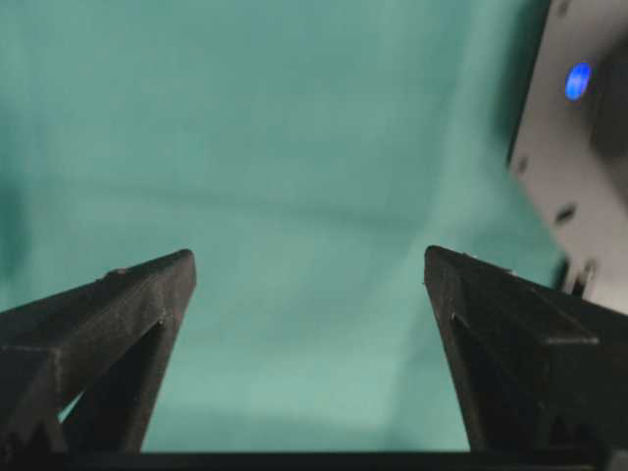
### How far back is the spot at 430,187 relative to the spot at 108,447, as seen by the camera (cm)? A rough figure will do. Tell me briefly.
26 centimetres farther.

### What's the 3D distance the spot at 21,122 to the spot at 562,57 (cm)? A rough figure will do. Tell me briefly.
Approximately 30 centimetres.

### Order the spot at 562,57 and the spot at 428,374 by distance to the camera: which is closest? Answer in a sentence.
The spot at 562,57 is closer.

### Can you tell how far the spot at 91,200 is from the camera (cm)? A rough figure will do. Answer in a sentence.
It's about 39 centimetres away.

